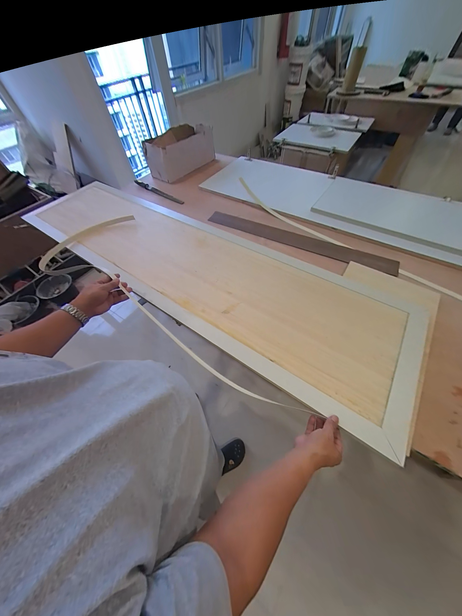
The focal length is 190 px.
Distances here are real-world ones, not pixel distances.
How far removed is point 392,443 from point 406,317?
1.211 ft

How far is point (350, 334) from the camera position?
581 mm

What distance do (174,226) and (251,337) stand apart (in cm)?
72.5

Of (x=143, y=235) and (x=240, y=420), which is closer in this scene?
(x=143, y=235)

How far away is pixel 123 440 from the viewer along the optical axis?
222 millimetres

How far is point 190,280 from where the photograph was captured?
744mm

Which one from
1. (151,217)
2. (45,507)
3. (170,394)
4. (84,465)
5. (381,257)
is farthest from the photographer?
(151,217)

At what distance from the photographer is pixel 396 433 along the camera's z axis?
44.5 centimetres

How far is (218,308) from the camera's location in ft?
2.155

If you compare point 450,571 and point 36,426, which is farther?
point 450,571

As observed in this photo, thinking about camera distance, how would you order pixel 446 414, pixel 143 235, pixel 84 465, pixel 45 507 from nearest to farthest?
pixel 45 507 → pixel 84 465 → pixel 446 414 → pixel 143 235

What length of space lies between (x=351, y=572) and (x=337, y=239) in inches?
61.96

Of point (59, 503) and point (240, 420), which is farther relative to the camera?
point (240, 420)

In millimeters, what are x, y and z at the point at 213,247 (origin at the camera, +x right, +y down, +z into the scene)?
(-76, -262, 841)

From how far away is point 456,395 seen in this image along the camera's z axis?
0.515 m

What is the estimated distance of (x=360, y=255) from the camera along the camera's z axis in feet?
2.598

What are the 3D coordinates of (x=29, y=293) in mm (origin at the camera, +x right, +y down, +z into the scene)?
(-1660, -119, 1599)

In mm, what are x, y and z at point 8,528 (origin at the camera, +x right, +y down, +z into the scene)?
(-138, 137, 120)

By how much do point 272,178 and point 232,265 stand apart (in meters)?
0.880

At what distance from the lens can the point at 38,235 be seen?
154.9 cm

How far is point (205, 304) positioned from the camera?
2.208 ft

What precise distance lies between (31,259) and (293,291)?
217.0cm

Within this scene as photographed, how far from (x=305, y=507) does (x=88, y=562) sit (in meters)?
1.486
